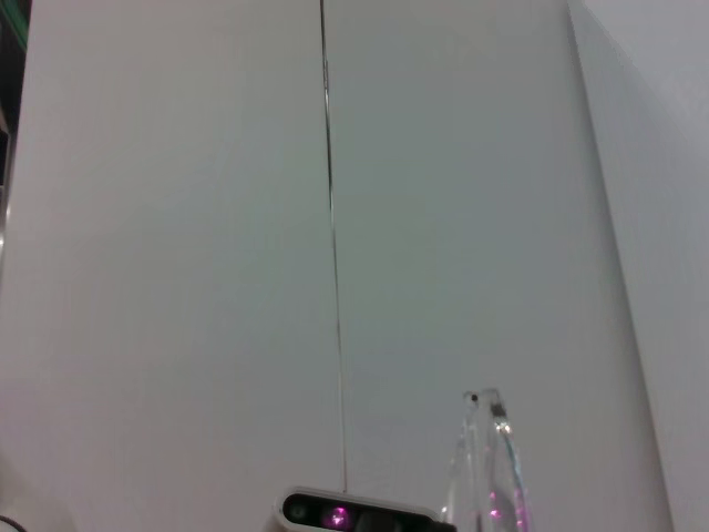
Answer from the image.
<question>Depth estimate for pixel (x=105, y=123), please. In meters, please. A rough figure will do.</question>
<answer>Roughly 0.82m</answer>
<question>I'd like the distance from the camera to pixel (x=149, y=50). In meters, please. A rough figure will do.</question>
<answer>Roughly 0.84m</answer>
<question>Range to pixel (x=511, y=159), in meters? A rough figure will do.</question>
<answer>Roughly 0.87m</answer>
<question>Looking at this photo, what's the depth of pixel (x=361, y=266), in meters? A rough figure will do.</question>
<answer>Roughly 0.82m</answer>
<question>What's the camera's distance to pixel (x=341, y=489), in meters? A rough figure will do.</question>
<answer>Roughly 0.76m</answer>
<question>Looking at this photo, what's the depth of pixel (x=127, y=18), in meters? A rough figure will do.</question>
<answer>Roughly 0.84m</answer>
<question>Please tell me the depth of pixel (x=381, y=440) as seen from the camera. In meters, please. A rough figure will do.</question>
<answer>Roughly 0.78m</answer>
